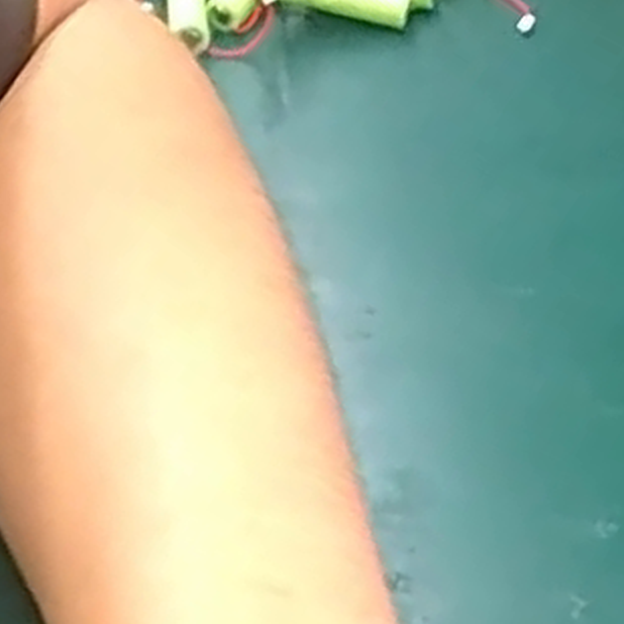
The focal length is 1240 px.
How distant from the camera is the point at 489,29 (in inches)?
17.29

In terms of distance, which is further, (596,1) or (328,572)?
(596,1)

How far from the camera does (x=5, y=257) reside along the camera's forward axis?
0.861 feet

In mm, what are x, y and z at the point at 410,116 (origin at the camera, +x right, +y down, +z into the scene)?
(33, -66, 416)

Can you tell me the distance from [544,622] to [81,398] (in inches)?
4.26

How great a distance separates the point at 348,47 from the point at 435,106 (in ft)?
0.153

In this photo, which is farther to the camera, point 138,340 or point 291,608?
point 138,340

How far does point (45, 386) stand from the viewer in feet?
0.804

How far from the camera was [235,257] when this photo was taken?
27.4cm

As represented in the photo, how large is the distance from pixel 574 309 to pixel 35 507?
16.2 centimetres

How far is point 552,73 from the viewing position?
41.8 centimetres

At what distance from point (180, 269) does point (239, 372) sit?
0.028m

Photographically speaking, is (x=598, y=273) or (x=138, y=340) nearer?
(x=138, y=340)

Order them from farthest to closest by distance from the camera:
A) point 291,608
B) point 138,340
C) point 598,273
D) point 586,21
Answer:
point 586,21, point 598,273, point 138,340, point 291,608

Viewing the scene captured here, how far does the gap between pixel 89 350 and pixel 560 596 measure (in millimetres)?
113

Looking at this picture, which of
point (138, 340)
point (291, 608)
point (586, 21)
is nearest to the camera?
point (291, 608)

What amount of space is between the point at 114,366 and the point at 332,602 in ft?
0.209

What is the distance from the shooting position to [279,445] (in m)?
0.239

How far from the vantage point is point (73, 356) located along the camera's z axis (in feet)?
0.802

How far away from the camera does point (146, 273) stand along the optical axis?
0.852ft

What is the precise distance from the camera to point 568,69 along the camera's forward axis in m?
0.419

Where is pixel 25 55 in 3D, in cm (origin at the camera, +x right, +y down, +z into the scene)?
(-6.8, -6.1, 29.2)

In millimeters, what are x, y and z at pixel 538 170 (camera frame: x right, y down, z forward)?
(71, -44, 384)
